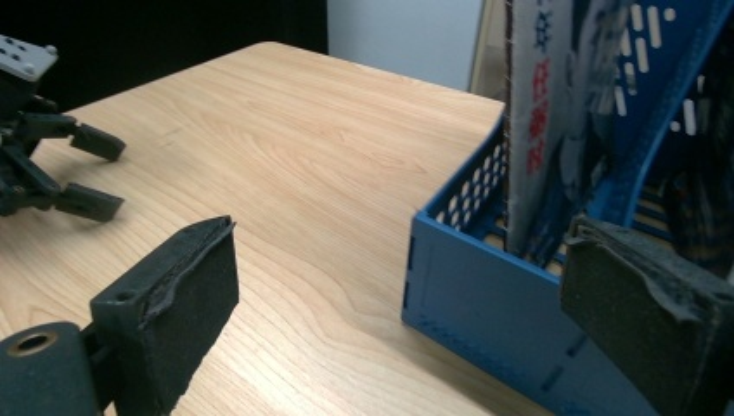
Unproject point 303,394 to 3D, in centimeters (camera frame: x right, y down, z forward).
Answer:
(-3.4, 10.1, 20.3)

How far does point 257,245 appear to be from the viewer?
0.939 feet

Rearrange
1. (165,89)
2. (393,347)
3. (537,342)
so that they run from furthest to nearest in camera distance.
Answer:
(165,89), (393,347), (537,342)

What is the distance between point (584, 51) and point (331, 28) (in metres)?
1.79

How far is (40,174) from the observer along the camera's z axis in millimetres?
268

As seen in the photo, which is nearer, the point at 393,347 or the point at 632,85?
the point at 393,347

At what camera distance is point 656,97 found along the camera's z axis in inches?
11.91

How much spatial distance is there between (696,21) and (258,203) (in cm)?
35.8

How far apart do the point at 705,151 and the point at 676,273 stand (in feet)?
0.92

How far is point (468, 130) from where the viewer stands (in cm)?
41.1

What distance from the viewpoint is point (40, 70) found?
0.29 metres

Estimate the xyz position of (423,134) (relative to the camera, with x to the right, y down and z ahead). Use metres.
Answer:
(0.062, -0.079, 0.406)

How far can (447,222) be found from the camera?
0.735ft

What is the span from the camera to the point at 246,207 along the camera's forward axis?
0.32 m

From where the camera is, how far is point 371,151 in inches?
15.04

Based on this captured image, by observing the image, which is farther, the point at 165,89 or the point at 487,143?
the point at 165,89

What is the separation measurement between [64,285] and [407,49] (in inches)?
63.06

